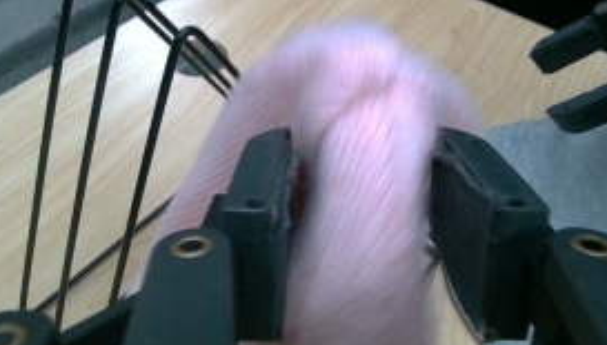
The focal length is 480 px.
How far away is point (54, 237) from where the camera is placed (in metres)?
0.306

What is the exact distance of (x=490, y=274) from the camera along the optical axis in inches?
3.01

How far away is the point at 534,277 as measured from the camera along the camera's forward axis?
0.074 m

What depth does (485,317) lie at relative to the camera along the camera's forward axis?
8.0 cm

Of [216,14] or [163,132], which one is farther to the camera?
[216,14]

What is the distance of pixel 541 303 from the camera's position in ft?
0.239

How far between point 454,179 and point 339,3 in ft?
1.365

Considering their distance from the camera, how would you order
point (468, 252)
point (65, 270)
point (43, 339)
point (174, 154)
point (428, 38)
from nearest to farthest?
point (43, 339)
point (468, 252)
point (65, 270)
point (174, 154)
point (428, 38)

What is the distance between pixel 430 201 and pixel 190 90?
31.9 cm

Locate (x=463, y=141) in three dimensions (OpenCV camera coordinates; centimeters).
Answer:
(3.2, -0.6, 9.6)

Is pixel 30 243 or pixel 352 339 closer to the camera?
pixel 352 339

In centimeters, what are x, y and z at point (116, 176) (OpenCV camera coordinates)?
(-12.8, 0.3, 33.5)

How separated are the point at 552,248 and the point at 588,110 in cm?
22.4

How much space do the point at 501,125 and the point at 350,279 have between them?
1.084 feet

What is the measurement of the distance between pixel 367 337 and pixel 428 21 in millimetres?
424

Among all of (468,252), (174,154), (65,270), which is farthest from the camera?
(174,154)

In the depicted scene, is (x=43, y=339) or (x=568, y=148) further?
(x=568, y=148)

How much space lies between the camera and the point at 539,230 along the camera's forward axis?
0.073 m

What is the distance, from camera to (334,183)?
95mm

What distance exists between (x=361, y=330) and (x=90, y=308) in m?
0.236

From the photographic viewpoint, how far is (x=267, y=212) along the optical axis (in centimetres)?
7.3

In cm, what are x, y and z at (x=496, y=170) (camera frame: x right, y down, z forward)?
(3.4, 0.0, 8.4)

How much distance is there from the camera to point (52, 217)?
31.4cm
